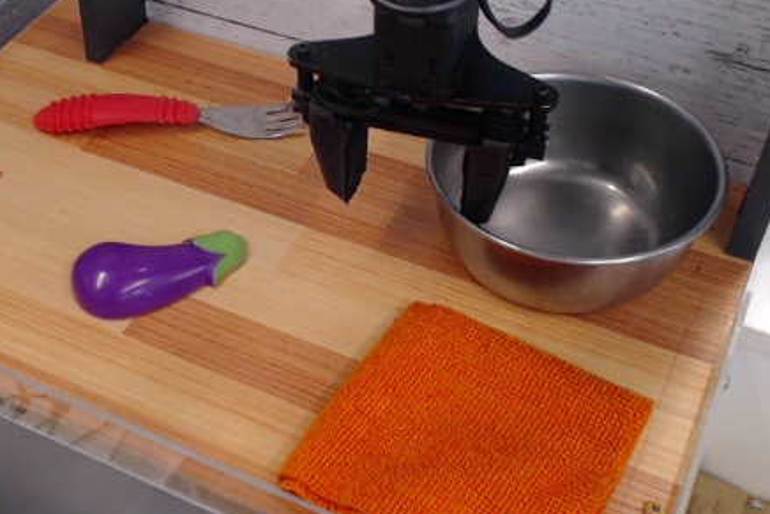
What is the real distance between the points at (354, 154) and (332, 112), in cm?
3.2
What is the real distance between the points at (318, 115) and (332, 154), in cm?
2.1
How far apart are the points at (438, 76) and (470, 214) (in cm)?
6.9
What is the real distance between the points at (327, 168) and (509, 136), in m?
0.08
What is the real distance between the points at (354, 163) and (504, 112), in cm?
7.2
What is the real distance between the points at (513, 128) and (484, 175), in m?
0.02
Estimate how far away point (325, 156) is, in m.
0.43
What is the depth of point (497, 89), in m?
0.39
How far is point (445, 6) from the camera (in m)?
0.36
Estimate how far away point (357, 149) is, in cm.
44.5
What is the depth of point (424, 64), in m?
0.38
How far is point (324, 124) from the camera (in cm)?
42.0
